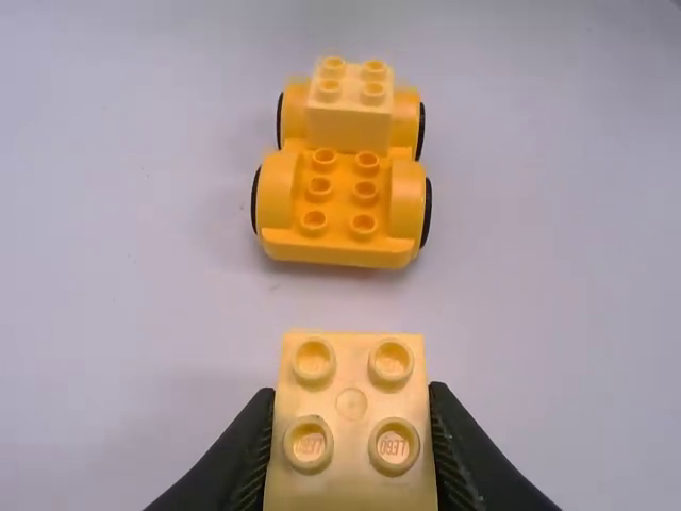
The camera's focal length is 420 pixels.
The lateral and vertical move bringing the gripper in line with the pale yellow block located at 349,122 is 0.00 meters left and 0.05 meters up.
The pale yellow block located at 349,122 is at a depth of 0.15 meters.
